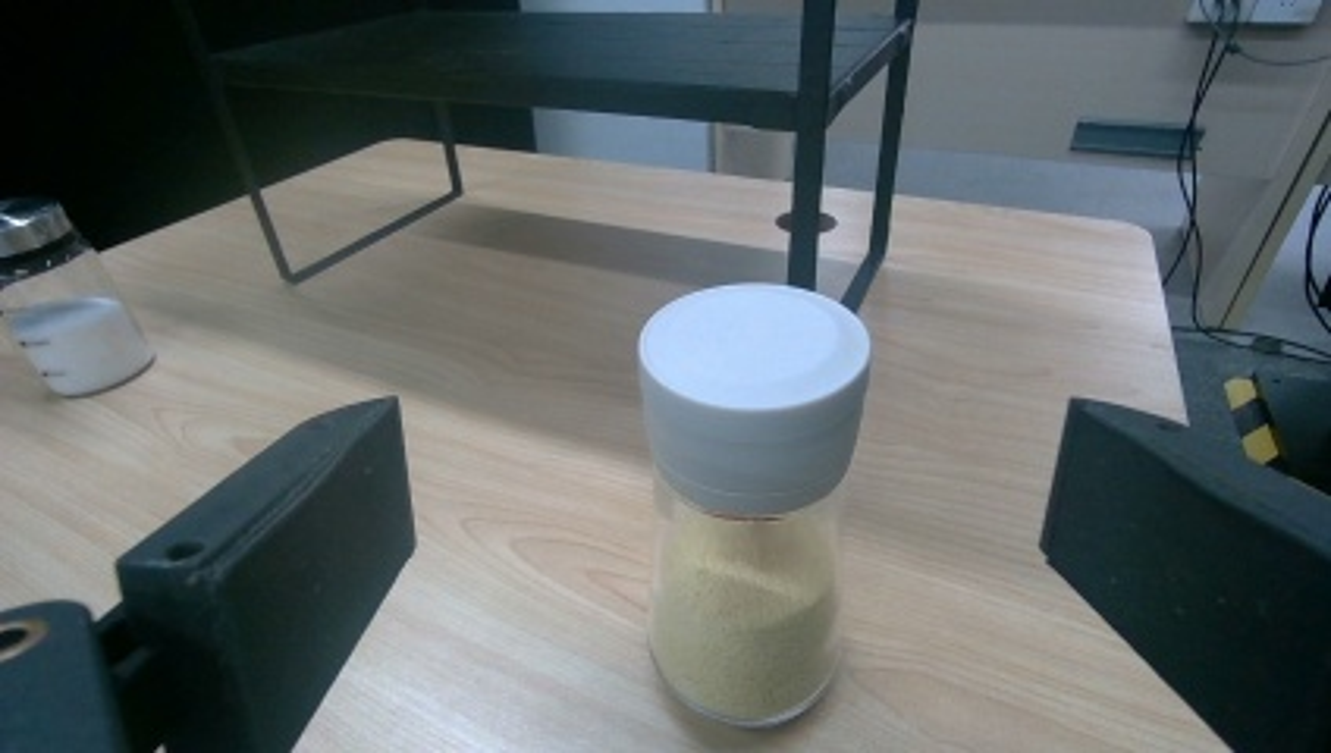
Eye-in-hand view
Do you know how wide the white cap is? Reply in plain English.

The span of the white cap from edge to edge is 7.0 cm.

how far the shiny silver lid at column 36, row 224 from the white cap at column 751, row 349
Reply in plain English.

The distance from the shiny silver lid at column 36, row 224 to the white cap at column 751, row 349 is 51.5 cm.

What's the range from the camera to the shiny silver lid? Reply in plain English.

Measured from the camera, the shiny silver lid is 45.7 cm away.

